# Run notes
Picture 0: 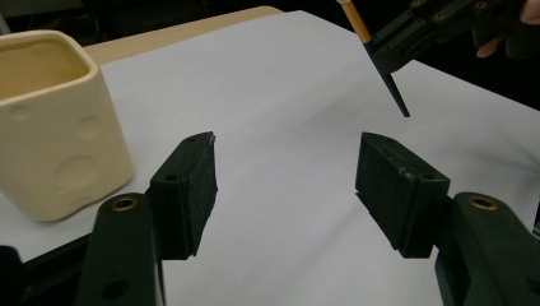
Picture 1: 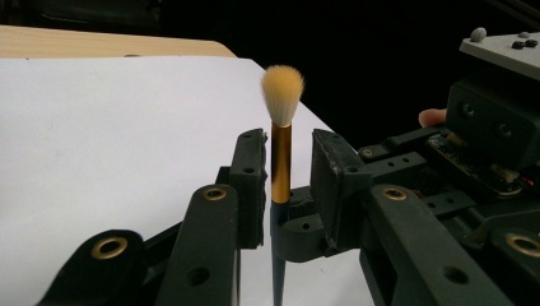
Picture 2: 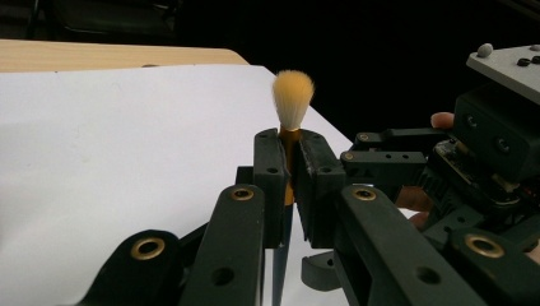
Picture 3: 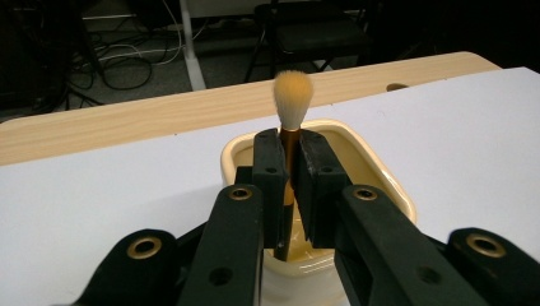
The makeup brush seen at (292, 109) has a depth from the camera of 99 millimeters.
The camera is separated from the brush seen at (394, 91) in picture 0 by 234 millimeters.
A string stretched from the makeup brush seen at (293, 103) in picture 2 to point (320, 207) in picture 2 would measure 38 millimeters.
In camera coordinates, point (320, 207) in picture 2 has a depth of 85 millimeters.
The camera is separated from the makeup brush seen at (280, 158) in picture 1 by 96 millimeters.
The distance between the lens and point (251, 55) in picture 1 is 1326 millimeters.
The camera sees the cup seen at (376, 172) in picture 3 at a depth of 147 millimeters.
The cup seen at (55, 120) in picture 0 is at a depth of 163 millimeters.
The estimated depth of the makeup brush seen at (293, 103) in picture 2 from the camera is 99 millimeters.
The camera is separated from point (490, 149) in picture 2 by 130 millimeters.
